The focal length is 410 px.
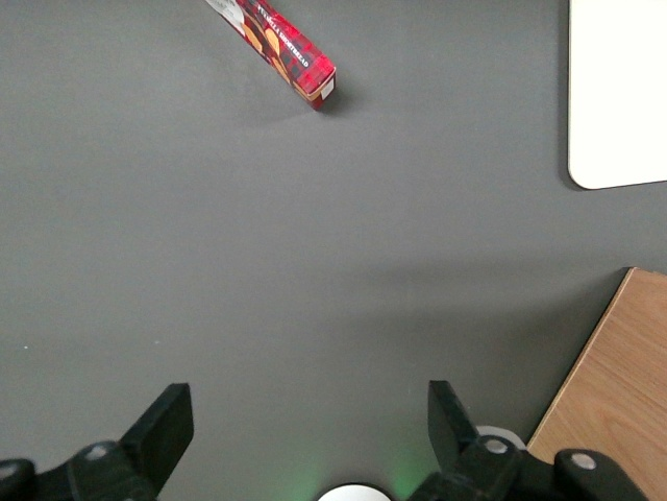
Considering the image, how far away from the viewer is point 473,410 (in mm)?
624

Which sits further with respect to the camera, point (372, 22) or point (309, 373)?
point (309, 373)

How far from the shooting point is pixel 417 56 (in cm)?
50.5

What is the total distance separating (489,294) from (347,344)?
21.8 centimetres

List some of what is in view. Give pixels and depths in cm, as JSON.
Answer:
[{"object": "box", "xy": [283, 52], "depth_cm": 42.7}]

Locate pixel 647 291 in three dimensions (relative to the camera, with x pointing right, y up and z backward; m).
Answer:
(0.408, -0.047, -0.526)

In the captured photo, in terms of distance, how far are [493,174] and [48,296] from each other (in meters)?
0.656

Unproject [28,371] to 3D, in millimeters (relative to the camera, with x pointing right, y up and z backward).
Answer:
(-474, -177, -619)

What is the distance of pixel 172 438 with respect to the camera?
0.432 ft

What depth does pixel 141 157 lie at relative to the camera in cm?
53.8

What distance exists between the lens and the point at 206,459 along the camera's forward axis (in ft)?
2.144

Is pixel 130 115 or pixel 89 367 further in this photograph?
pixel 89 367

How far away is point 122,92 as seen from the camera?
51.9 cm

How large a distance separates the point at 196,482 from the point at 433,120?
2.203ft

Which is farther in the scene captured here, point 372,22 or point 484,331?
point 484,331

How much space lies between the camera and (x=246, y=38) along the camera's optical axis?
49.2 cm

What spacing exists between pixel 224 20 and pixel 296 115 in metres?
0.142

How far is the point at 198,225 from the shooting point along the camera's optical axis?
1.838 ft
